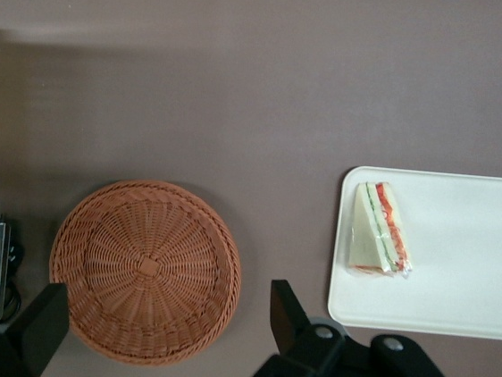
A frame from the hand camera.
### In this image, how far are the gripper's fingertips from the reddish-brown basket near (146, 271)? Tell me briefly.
Roughly 43.7 centimetres.

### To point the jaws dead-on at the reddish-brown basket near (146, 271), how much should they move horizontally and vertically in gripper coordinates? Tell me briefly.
It's 10.6 centimetres left and 18.4 centimetres down.

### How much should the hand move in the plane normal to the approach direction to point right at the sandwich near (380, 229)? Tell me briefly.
It's 25.3 centimetres right and 9.5 centimetres down.

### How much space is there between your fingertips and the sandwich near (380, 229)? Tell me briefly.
Close to 42.9 centimetres.

